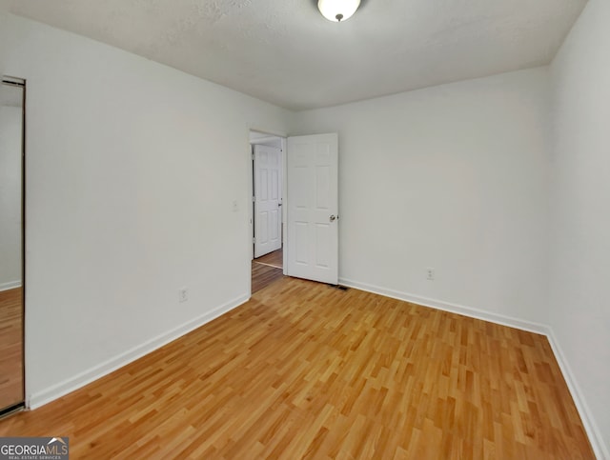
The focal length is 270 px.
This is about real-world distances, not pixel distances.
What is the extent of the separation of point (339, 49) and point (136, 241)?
7.22ft

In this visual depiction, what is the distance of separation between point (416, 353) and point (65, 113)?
123 inches

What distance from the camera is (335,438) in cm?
150

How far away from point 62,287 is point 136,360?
0.81m

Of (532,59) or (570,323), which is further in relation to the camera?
(532,59)

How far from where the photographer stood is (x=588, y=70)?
1.64m

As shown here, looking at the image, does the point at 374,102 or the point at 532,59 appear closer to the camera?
the point at 532,59

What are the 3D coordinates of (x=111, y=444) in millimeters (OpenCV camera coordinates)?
(-1037, 1147, 1465)

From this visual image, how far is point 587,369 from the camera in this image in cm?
161

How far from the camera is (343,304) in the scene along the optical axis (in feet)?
10.6

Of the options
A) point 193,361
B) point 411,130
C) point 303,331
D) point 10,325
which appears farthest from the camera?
point 411,130

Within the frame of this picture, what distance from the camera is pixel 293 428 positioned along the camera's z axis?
157 centimetres

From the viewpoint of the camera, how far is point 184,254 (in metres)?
2.61

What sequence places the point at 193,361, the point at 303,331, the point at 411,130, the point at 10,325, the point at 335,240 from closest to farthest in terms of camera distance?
the point at 10,325, the point at 193,361, the point at 303,331, the point at 411,130, the point at 335,240

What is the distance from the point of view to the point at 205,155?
9.03 feet

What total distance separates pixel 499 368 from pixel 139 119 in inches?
134

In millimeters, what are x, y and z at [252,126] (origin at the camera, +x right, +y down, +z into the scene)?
(-632, -1242, 3273)

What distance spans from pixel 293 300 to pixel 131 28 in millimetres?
2845

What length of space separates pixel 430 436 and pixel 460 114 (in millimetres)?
2831

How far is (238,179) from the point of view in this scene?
315cm

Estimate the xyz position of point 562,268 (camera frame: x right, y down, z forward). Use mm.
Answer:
(2004, 296, 2129)

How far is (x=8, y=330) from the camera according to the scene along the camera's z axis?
171 cm

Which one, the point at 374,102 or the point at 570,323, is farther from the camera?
the point at 374,102
